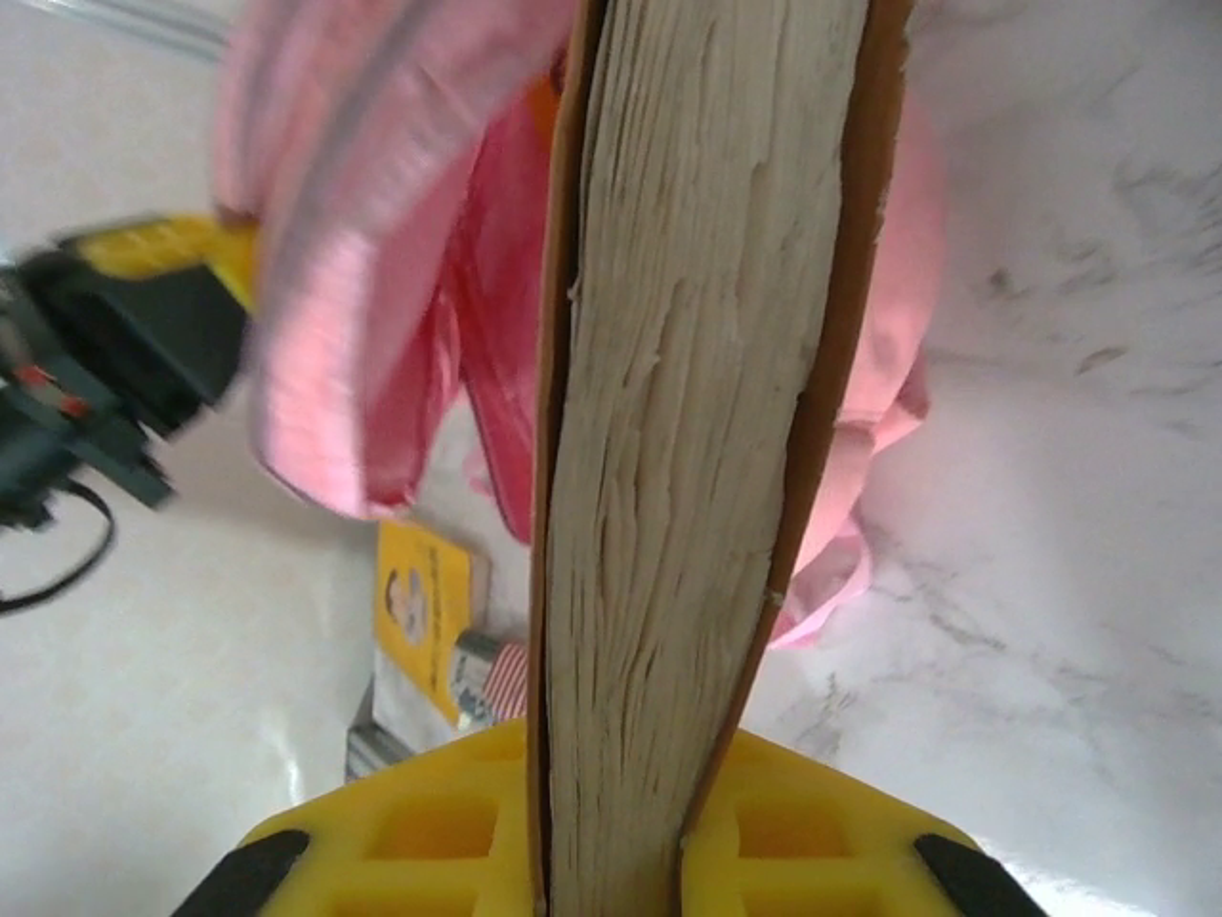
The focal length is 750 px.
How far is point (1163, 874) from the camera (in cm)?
23.0
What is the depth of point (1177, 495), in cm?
23.1
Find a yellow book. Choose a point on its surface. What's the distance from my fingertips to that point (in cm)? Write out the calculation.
Where the fingertips would meet: at (615, 755), depth ≈ 9.3 cm
Yellow book: at (430, 581), depth ≈ 64.8 cm
Forward = object depth - fingertip depth = 64.8 - 9.3 = 55.5 cm
Right of the fingertips ≈ -15.6 cm
Down from the fingertips ≈ 6.5 cm
Distance = sqrt(forward^2 + right^2 + down^2) = sqrt(55.5^2 + (-15.6)^2 + 6.5^2) = 58.0 cm
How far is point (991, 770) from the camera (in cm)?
27.3
